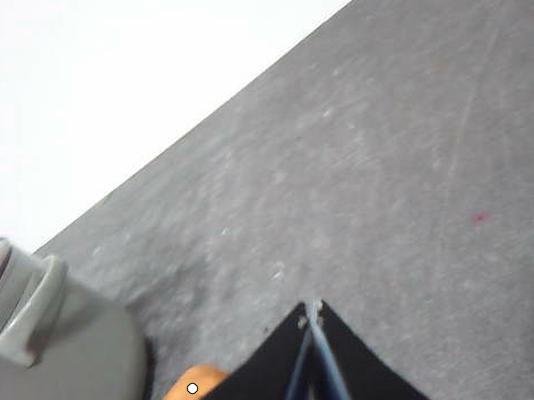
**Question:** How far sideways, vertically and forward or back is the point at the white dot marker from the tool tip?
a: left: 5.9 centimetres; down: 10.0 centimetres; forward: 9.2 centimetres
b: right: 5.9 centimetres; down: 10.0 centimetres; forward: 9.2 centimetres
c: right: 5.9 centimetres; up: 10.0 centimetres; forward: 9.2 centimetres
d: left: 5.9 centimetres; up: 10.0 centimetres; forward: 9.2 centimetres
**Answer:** a: left: 5.9 centimetres; down: 10.0 centimetres; forward: 9.2 centimetres

